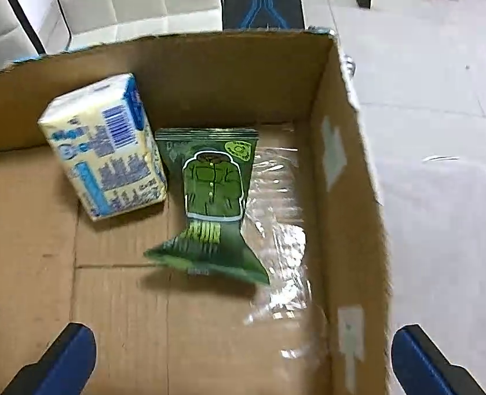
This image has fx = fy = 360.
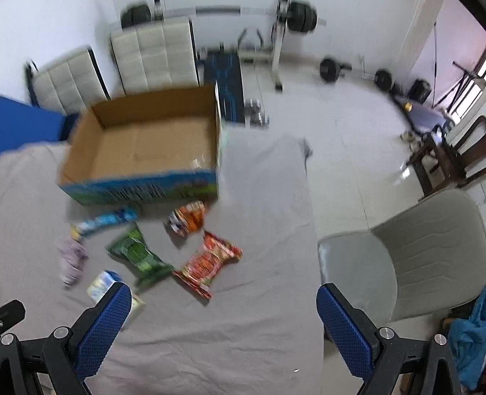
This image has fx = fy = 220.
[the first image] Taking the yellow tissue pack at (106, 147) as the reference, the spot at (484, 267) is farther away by 47 mm.
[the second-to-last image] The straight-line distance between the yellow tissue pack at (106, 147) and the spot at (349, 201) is 149 mm.
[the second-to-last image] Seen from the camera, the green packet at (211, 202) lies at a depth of 215 mm.
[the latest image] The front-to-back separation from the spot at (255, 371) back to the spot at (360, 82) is 1769 mm.
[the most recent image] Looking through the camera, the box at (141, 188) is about 347 mm away.
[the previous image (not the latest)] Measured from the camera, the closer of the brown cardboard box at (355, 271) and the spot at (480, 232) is the brown cardboard box at (355, 271).
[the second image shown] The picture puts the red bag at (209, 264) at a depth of 364 mm.
